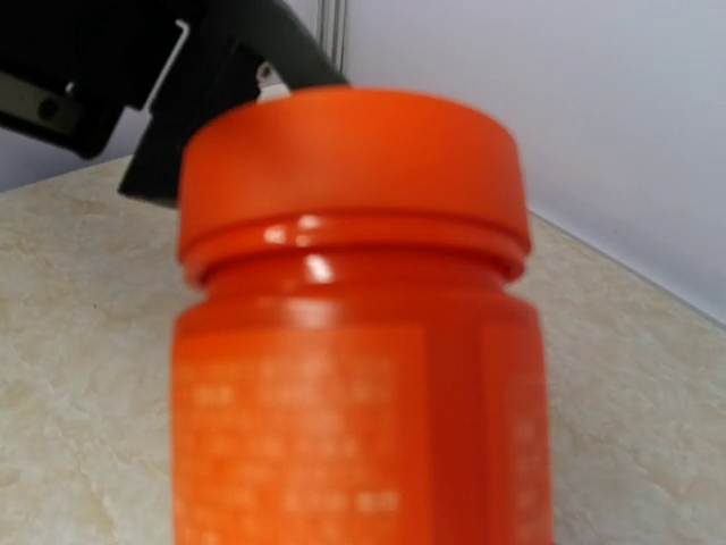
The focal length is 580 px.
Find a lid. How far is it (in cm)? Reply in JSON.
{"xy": [326, 150], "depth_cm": 6.2}
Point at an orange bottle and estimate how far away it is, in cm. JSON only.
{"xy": [359, 397], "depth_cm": 5.6}
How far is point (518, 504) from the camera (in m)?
0.062
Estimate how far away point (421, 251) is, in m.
0.064
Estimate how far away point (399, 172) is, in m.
0.061
